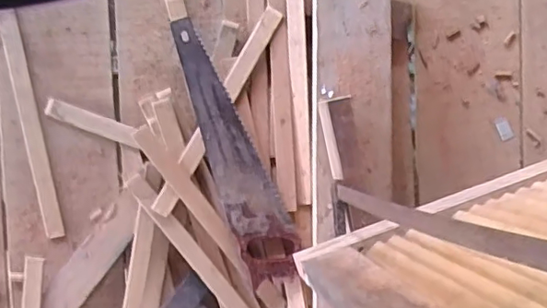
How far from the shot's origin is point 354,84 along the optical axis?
90.5cm

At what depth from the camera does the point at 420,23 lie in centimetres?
101.8

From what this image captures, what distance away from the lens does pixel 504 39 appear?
1027 mm

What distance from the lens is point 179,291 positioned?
989 millimetres

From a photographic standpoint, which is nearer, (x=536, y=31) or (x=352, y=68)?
(x=352, y=68)

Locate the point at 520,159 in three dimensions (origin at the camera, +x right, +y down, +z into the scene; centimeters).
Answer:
(44.6, 1.1, 104.0)

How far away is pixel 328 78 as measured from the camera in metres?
0.910

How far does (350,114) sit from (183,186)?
0.298 metres

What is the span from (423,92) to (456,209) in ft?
0.916

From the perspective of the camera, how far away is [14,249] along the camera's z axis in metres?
0.978

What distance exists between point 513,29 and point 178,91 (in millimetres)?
603

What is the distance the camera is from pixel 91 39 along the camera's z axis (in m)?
0.971

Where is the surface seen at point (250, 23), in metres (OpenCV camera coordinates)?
(-0.038, -0.222, 0.980)

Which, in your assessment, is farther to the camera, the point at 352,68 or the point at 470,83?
the point at 470,83

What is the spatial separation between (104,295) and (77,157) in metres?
0.240

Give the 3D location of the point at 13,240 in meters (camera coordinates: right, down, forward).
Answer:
(-0.441, 0.146, 0.978)

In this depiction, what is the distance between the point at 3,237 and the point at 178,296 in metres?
0.312

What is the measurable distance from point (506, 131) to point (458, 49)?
17.2 cm

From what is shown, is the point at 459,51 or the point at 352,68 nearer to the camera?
the point at 352,68

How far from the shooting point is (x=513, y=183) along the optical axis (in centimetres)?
87.0

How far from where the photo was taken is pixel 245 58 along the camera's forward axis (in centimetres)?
96.9
